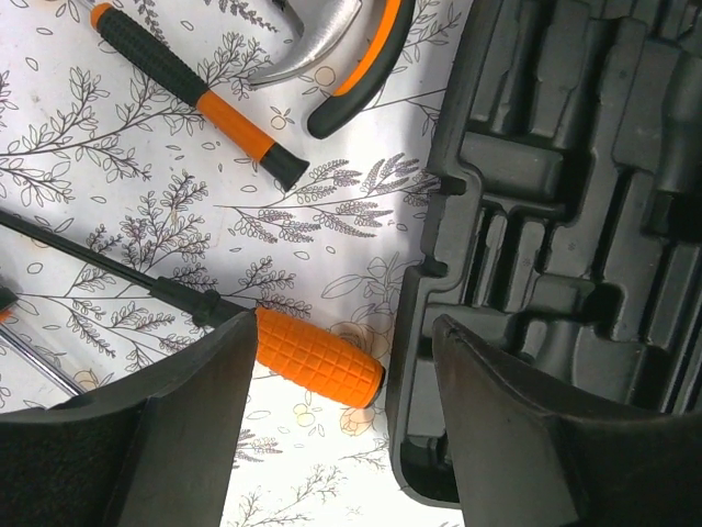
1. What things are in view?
Black molded tool tray, orange-and-black hand tools, patterned cloth, gripper fingers.
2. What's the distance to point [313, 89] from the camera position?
17.8 centimeters
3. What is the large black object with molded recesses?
It is an empty molded plastic tool case or tray.
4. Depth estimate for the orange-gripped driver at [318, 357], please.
17.7 centimeters
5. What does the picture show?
Two dark gripper fingers are over a white plant-patterned surface with orange-and-black hand tools and an empty black molded tool tray.
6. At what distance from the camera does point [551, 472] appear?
6.3 centimeters
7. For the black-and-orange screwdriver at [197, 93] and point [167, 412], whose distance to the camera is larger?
the black-and-orange screwdriver at [197, 93]
